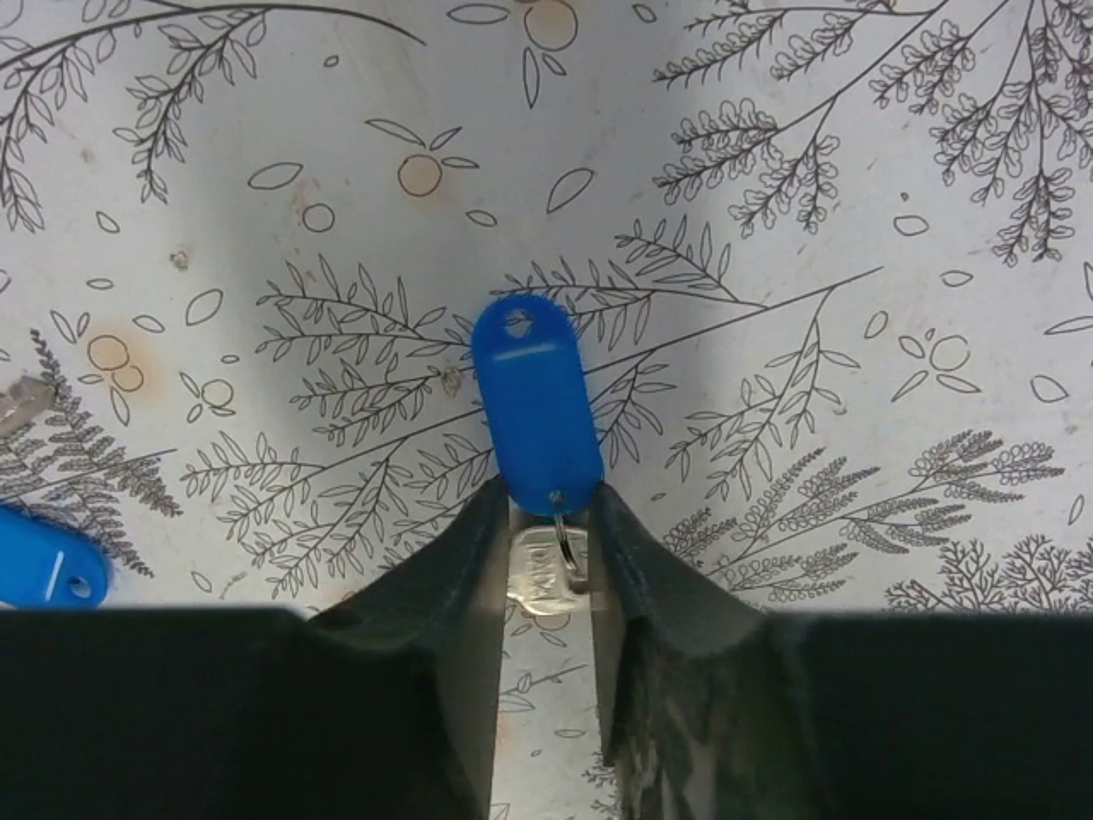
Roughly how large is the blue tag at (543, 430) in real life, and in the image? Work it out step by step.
Actual size ≈ 4.8 cm
Opposite edges: (512, 295), (563, 513)
Size in the image = √((563 − 512)² + (513 − 295)²) = 224 px
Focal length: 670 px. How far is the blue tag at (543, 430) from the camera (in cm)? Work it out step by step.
Distance from the camera = focal length × actual size ÷ size in the image = 670 × 4.8 ÷ 224 = 14.4 cm
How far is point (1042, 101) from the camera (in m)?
0.126
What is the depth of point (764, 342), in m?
0.141
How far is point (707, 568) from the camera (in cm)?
15.8
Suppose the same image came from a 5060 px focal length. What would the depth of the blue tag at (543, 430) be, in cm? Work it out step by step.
Distance from the camera = focal length × actual size ÷ size in the image = 5060 × 4.8 ÷ 224 = 108.4 cm
